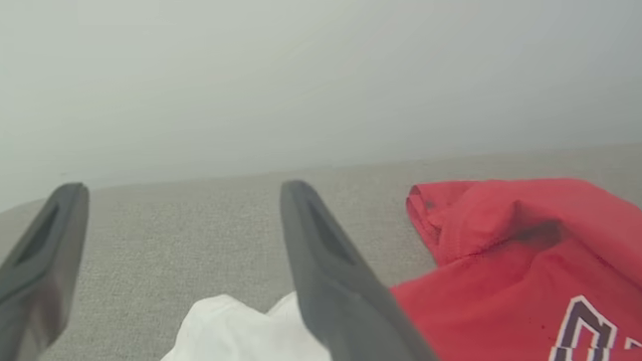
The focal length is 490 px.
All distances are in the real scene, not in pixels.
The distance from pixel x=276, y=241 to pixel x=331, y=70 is 314 mm.
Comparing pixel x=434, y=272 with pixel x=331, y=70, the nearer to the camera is pixel x=434, y=272.
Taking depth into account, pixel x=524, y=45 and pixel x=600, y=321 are 428 mm apart.
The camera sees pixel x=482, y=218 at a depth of 328 mm.
